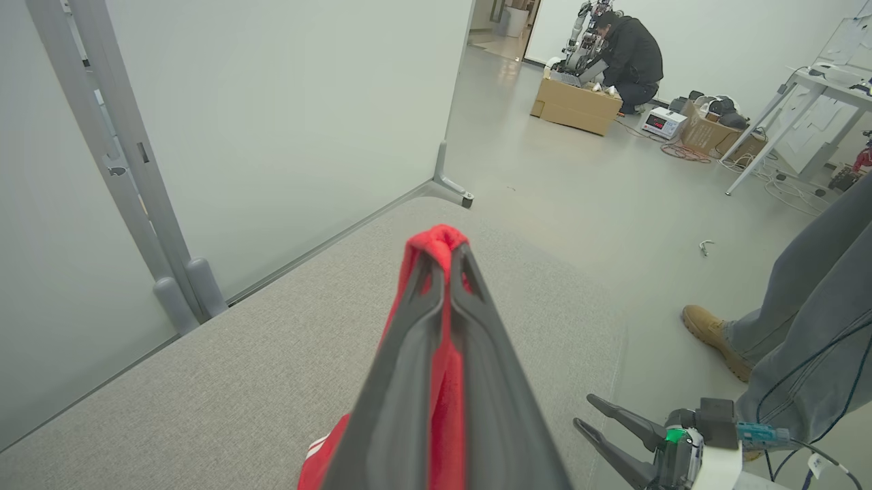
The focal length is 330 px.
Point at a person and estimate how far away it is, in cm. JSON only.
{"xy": [631, 54], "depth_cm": 293.4}
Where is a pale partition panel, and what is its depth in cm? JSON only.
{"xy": [272, 122], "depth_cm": 66.9}
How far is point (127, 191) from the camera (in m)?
0.509
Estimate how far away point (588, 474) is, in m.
0.387
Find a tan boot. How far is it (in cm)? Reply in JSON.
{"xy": [712, 333], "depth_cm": 102.6}
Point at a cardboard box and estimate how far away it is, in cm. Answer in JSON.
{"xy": [575, 105], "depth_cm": 251.4}
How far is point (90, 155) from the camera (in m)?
0.445
